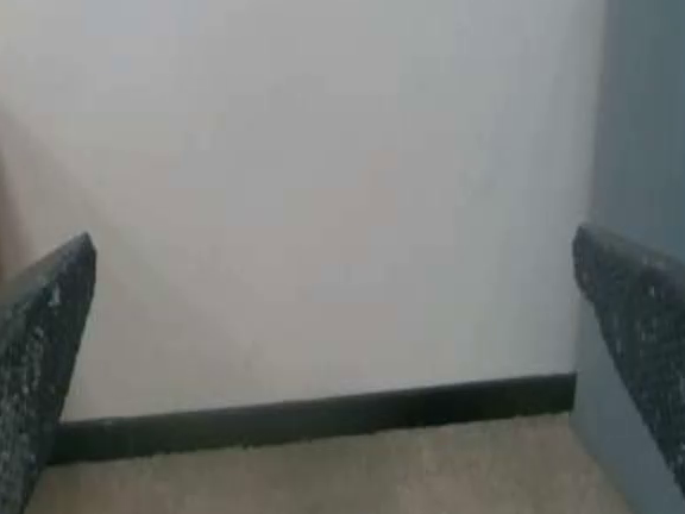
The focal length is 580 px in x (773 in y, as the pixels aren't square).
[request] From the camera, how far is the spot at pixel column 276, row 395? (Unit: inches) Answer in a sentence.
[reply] In this image, the depth of the spot at pixel column 276, row 395 is roughly 34.9 inches.
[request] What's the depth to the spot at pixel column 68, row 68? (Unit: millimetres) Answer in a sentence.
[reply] The spot at pixel column 68, row 68 lies at roughly 718 millimetres from the camera.
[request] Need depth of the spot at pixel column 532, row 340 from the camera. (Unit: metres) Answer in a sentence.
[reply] The depth of the spot at pixel column 532, row 340 is 0.941 metres.
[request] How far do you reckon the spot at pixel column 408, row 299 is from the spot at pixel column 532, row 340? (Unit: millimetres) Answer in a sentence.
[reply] The Euclidean distance from the spot at pixel column 408, row 299 to the spot at pixel column 532, row 340 measures 211 millimetres.
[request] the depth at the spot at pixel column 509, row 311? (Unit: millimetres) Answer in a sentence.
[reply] The camera sees the spot at pixel column 509, row 311 at a depth of 920 millimetres.
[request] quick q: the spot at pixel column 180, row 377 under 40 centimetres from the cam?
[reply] No.
